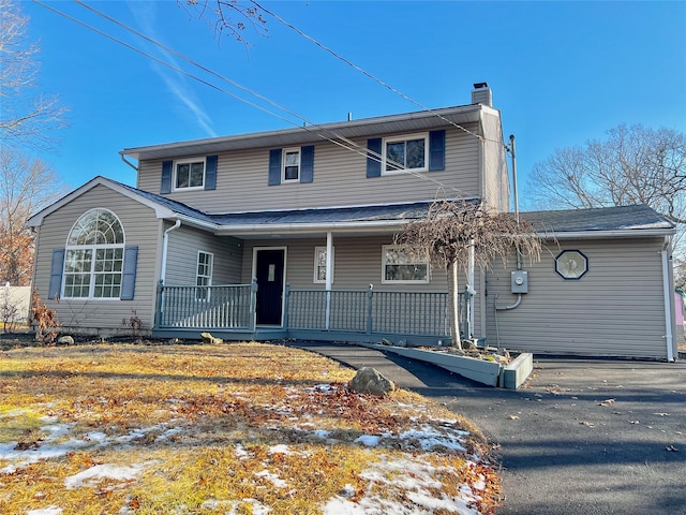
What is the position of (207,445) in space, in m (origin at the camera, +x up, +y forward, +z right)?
(-1.46, 3.37, -1.05)

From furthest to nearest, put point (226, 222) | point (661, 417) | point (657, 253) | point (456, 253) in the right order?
point (226, 222) → point (657, 253) → point (456, 253) → point (661, 417)

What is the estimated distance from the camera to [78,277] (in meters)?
11.3

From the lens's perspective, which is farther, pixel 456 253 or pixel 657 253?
pixel 657 253

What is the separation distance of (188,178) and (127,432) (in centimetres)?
1202

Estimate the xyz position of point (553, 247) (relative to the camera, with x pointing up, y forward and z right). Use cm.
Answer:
(25, 1087, 527)

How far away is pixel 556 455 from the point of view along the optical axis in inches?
154

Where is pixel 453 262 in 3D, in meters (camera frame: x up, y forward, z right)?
(-0.09, 8.13, 2.08)

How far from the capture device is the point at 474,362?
22.1 ft

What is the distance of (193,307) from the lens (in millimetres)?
10883

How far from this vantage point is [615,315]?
33.4ft

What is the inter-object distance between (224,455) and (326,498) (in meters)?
0.91

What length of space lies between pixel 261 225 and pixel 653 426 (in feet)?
29.8

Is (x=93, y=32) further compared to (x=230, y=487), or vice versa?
(x=93, y=32)

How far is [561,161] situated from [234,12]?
3134 centimetres

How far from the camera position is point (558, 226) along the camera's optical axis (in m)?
10.9

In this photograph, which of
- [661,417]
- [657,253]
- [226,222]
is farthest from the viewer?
[226,222]

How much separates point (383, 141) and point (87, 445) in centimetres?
1067

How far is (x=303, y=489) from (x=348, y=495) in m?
0.29

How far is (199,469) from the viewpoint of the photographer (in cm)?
294

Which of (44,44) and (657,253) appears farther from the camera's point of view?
(44,44)

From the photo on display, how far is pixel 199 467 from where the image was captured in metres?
2.97

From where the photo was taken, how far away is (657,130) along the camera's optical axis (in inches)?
987
